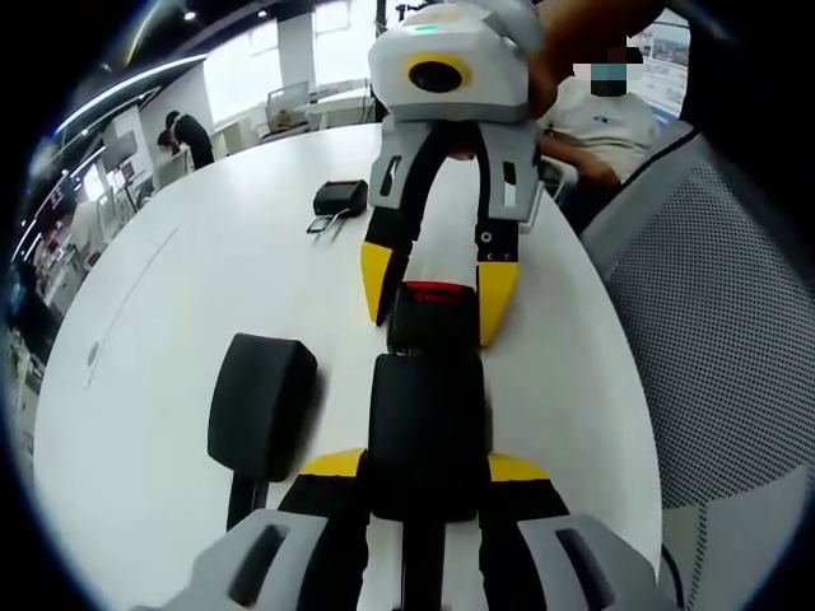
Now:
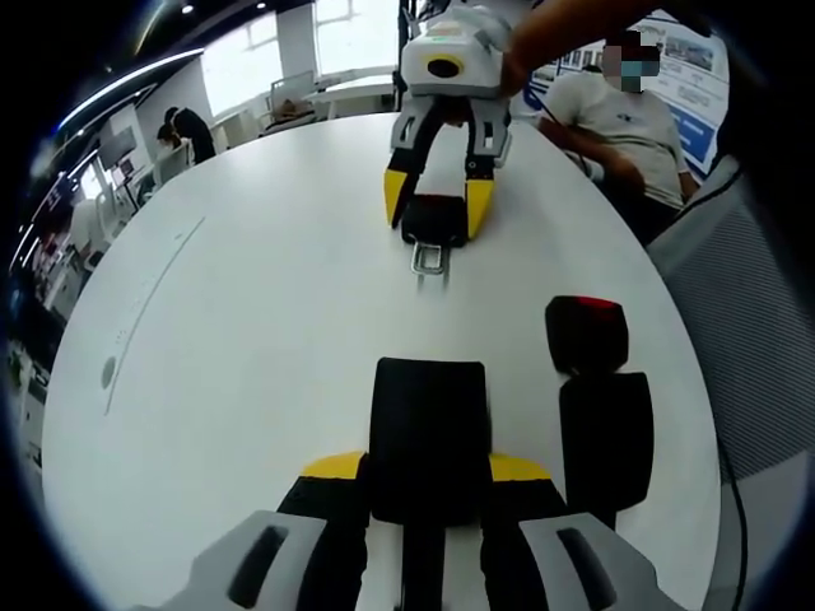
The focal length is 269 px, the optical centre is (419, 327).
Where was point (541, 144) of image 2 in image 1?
hidden
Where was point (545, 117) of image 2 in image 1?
hidden
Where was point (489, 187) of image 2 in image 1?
moved
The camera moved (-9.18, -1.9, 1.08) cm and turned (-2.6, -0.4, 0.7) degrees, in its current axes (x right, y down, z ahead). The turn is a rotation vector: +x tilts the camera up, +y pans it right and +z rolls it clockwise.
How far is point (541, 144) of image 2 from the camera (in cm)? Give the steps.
Match in image 1: hidden, so can't triangulate
Estimated depth: about 39.6 cm
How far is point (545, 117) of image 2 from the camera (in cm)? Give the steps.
Match in image 1: hidden, so can't triangulate
Estimated depth: about 64.5 cm
